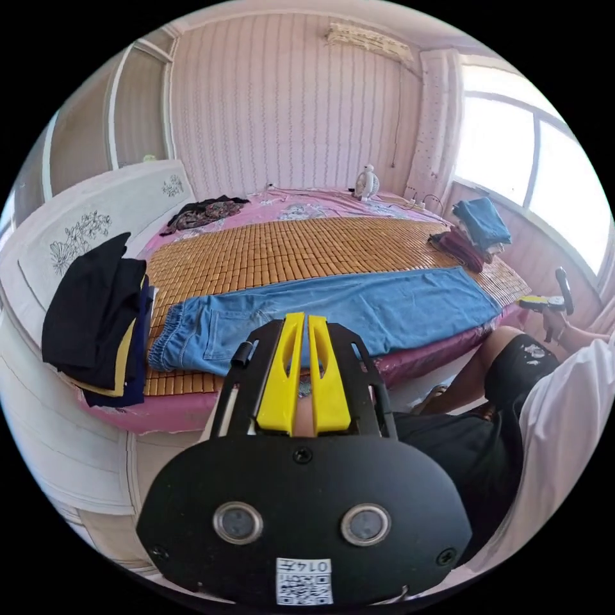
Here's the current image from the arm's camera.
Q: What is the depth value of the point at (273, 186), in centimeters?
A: Around 179.4 centimeters.
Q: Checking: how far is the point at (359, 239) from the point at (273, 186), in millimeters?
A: Around 1653 millimeters.
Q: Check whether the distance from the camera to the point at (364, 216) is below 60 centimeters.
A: Nope.
